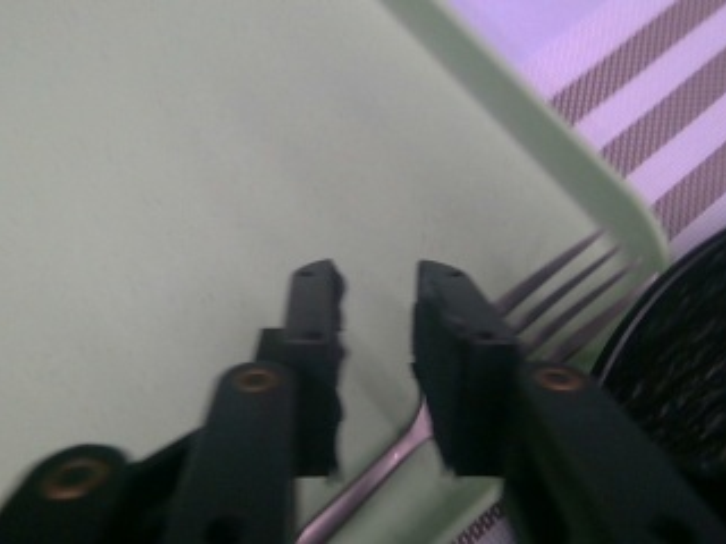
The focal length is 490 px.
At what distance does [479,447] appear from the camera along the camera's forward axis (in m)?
0.077

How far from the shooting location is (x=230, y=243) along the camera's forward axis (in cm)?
14.3

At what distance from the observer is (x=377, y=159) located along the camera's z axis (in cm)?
15.3

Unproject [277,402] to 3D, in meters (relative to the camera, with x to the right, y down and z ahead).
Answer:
(-0.011, 0.017, 0.064)

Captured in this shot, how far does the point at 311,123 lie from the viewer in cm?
15.5

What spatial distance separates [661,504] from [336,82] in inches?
5.62

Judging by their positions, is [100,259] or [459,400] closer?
[459,400]

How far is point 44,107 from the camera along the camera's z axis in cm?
15.0

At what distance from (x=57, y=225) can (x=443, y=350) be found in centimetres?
12.3

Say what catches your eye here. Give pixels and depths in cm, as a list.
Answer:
- dark round bowl (724,329): 12.8 cm

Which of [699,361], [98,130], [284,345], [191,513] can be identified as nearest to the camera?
[191,513]

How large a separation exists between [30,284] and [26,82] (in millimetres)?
68

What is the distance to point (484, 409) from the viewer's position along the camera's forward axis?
7.6 cm

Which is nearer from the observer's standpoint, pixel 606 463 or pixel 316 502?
pixel 606 463

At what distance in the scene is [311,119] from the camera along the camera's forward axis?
155mm

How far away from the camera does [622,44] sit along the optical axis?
171 millimetres

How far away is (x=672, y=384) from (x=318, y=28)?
147 mm

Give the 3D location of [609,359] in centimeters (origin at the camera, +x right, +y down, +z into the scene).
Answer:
(5.8, 2.1, 11.9)
